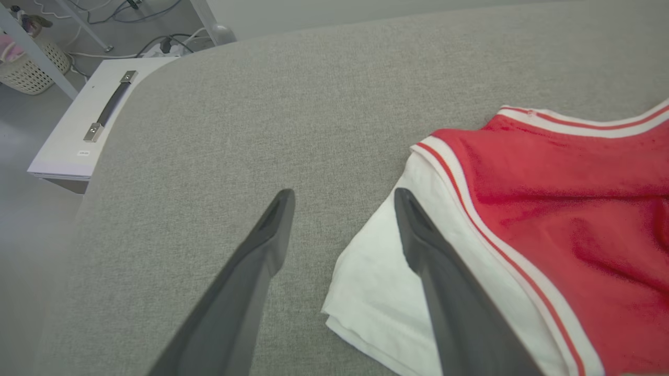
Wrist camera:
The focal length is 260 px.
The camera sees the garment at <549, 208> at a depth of 0.157 meters.
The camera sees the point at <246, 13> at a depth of 0.492 meters.
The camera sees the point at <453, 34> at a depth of 0.258 meters.
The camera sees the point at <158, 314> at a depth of 0.168 meters.
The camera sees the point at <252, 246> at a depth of 0.075 meters.
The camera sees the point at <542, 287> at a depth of 0.133 meters.
